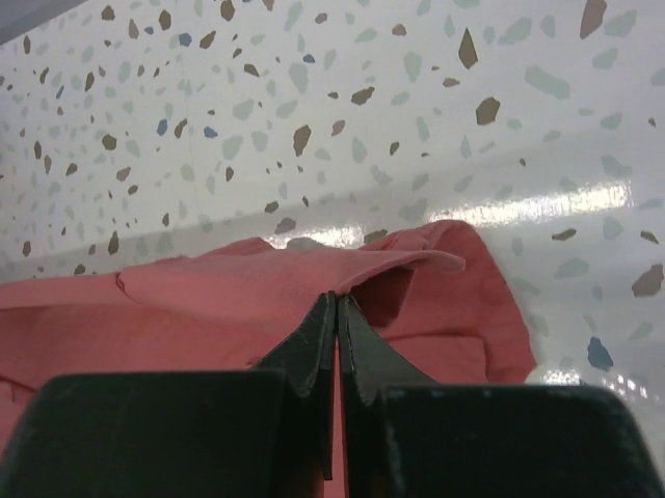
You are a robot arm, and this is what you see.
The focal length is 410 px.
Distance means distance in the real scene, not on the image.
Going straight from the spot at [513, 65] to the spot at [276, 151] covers 18.4cm.
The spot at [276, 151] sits 33.5cm from the camera.
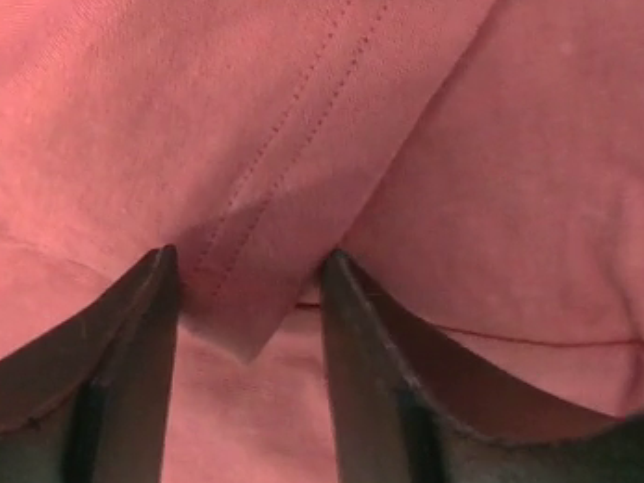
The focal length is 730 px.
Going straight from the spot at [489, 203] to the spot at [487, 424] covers 8.2cm.
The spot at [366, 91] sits 13.6cm from the camera.
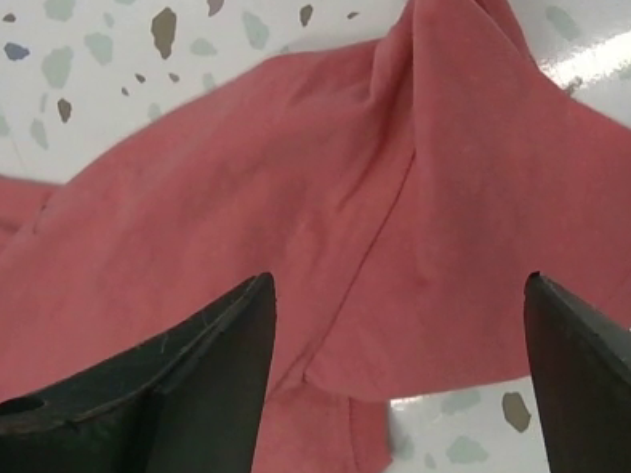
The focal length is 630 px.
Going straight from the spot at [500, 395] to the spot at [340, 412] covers 8.3cm.
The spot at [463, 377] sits 29.7cm from the camera.
